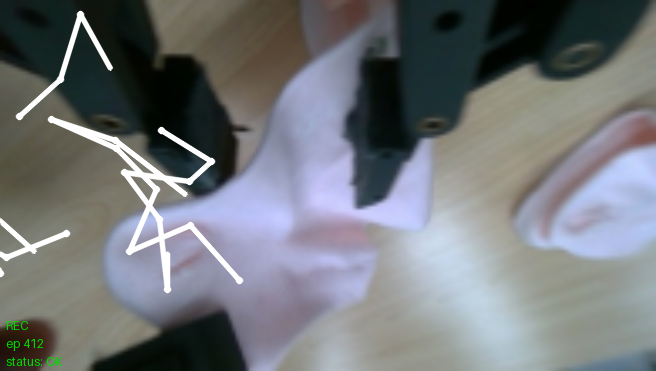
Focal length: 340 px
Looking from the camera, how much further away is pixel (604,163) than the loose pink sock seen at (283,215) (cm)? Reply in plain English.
5.8 cm, approximately.
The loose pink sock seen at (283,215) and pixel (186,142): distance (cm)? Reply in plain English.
Close to 3.9 cm.
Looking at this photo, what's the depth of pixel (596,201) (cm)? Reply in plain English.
That's 16.9 cm.
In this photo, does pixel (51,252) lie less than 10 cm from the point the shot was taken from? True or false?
false
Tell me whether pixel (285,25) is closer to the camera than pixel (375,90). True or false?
false
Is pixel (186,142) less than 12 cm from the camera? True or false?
true
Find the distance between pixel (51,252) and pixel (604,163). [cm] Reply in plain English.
About 32.4 cm, straight-line.
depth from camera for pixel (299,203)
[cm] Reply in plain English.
That's 11.7 cm.
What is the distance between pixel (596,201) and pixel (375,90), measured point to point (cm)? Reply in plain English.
15.9 cm
